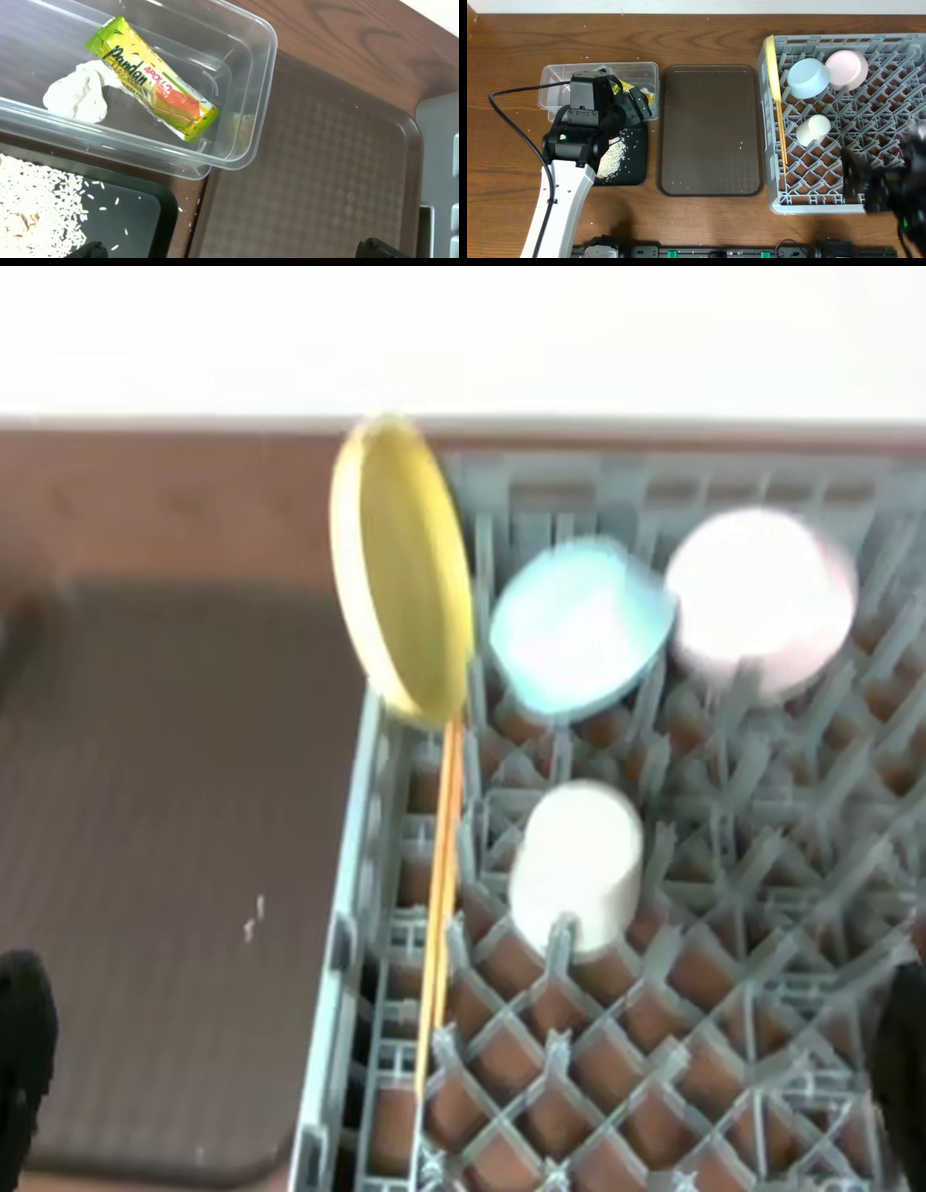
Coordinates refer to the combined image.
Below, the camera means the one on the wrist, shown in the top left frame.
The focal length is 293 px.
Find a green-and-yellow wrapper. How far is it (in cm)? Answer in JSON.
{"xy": [153, 78], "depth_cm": 28.8}
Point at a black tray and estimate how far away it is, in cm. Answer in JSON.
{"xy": [135, 233], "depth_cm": 28.2}
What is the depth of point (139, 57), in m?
0.277
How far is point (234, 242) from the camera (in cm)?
31.5
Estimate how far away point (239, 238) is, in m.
0.318
